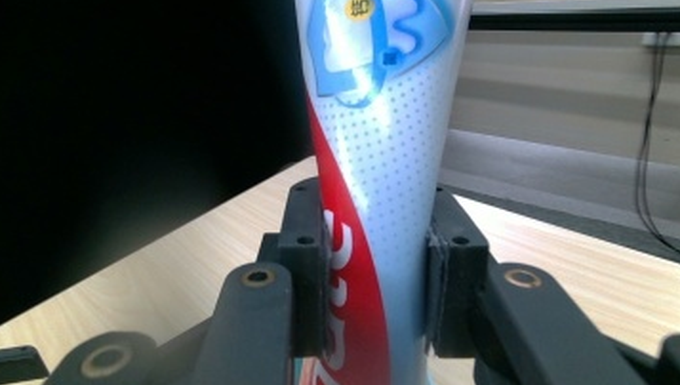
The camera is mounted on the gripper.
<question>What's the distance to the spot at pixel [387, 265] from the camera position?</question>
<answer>The estimated depth of the spot at pixel [387, 265] from the camera is 8.5 cm.</answer>
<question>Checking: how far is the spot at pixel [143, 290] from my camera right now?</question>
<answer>From where the picture was taken, the spot at pixel [143, 290] is about 43.9 cm away.</answer>
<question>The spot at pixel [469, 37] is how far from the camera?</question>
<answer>Looking through the camera, the spot at pixel [469, 37] is about 137.4 cm away.</answer>
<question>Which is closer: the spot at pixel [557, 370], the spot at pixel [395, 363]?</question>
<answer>Between the spot at pixel [557, 370] and the spot at pixel [395, 363], the one closer to the camera is the spot at pixel [557, 370].</answer>
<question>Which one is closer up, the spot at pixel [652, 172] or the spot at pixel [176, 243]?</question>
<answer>The spot at pixel [652, 172] and the spot at pixel [176, 243] differ in depth, and the closer of them is the spot at pixel [176, 243].</answer>
